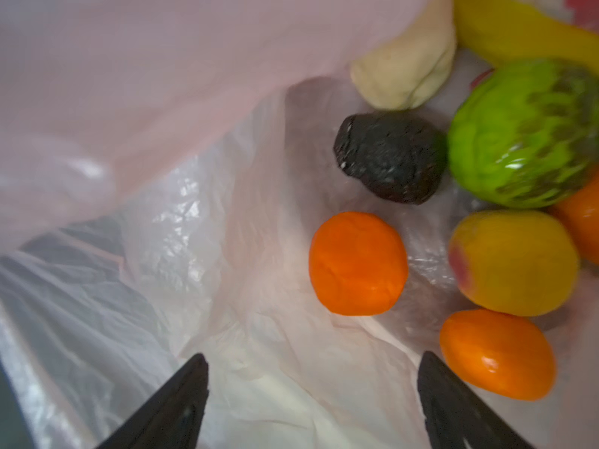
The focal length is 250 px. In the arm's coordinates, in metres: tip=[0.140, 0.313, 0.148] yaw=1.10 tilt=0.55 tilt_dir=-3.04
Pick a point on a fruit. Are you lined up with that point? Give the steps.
Fruit: at (357, 264)
Where the gripper would land: (350, 304)
Error right in the image ≈ 0.004 m
Error up in the image ≈ 0.026 m
Image right, in the arm's axes = (cos(yaw), sin(yaw)) = (cos(1.10), sin(1.10)) = (0.454, 0.891)
Image up, in the arm's axes = (-sin(yaw), cos(yaw)) = (-0.891, 0.454)
Move = error right * image right + error up * image up = 0.004 * (0.454, 0.891) + 0.026 * (-0.891, 0.454) = (-0.021, 0.015) m
New position = tip + move = (0.140, 0.313) + (-0.021, 0.015) = (0.119, 0.328) m
Length of the move = sqrt((-0.021)^2 + 0.015^2) = 0.026 m
Lined up (within 0.02 m)? 0.026 >= 0.02, so no
